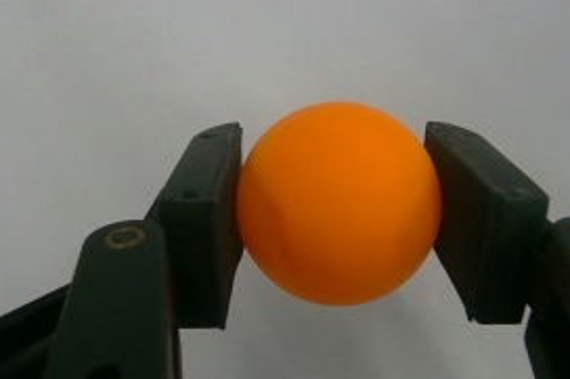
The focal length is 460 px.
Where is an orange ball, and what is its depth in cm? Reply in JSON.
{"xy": [336, 187], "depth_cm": 8.5}
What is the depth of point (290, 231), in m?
0.086
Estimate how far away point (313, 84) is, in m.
0.160
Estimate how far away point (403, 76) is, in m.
0.159
